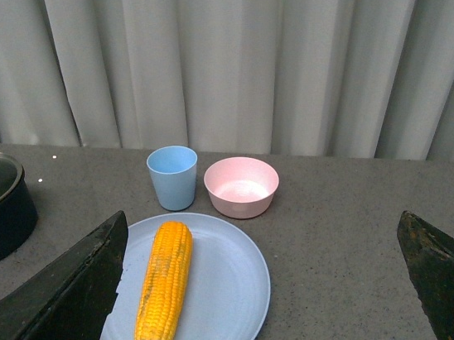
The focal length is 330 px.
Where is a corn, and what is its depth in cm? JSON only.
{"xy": [168, 265], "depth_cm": 38.0}
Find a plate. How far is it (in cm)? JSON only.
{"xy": [225, 306], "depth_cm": 38.2}
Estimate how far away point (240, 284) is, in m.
0.406
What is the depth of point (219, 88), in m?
0.619
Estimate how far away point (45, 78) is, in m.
0.624
